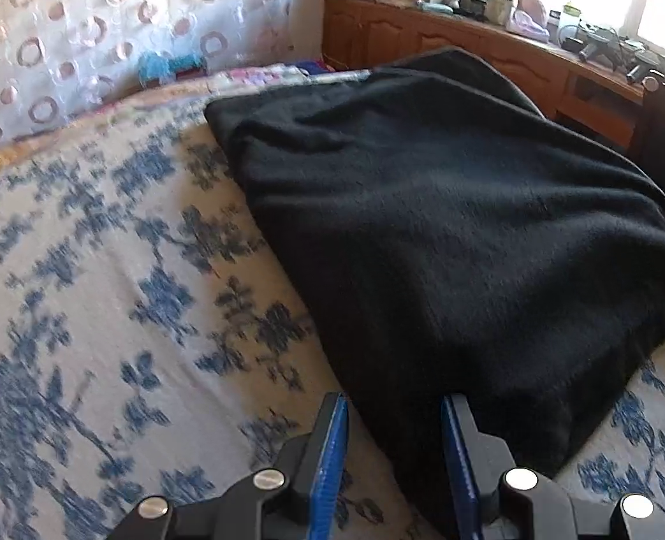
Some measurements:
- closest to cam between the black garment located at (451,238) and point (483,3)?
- The black garment located at (451,238)
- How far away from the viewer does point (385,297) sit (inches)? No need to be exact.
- 5 in
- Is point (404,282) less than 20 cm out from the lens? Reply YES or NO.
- YES
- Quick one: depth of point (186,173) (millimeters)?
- 243 mm
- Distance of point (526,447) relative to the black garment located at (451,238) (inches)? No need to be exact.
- 3 in
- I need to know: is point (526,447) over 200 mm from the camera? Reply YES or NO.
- NO
